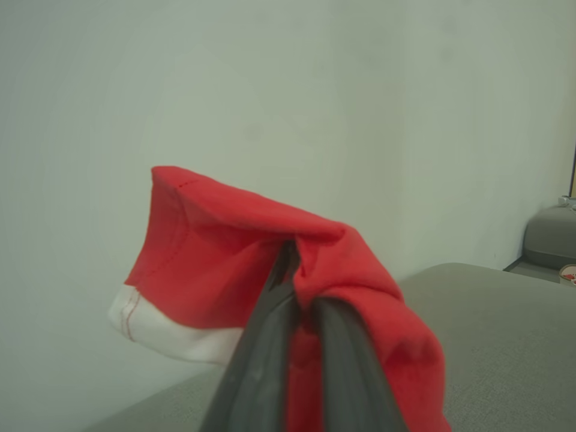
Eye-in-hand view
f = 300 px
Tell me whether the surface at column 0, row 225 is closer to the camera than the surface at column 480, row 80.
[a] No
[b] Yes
[b] Yes
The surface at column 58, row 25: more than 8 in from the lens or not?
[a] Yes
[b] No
[a] Yes
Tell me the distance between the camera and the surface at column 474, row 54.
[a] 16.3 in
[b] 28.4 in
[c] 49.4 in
[b] 28.4 in
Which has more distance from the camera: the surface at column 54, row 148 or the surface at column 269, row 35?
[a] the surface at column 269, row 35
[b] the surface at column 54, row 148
[a] the surface at column 269, row 35
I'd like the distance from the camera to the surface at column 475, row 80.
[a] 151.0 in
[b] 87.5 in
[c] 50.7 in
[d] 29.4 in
[d] 29.4 in
